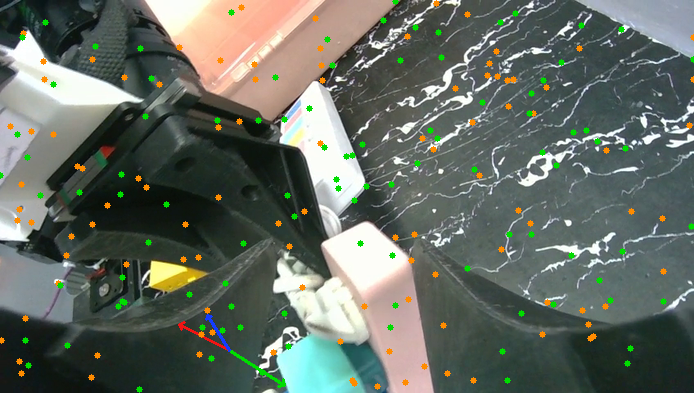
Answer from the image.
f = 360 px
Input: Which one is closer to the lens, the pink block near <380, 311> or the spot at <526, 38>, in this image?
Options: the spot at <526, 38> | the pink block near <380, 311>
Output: the pink block near <380, 311>
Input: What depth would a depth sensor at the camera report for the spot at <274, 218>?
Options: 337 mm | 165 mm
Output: 165 mm
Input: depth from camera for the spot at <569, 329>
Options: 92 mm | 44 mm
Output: 44 mm
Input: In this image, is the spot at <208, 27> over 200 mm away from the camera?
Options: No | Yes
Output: Yes
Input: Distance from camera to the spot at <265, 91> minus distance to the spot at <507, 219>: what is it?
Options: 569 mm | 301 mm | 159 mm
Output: 159 mm
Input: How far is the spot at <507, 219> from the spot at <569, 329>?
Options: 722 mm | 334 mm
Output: 334 mm
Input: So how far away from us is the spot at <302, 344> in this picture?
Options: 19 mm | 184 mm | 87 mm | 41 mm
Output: 184 mm
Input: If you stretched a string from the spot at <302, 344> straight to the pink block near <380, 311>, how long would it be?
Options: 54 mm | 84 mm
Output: 54 mm
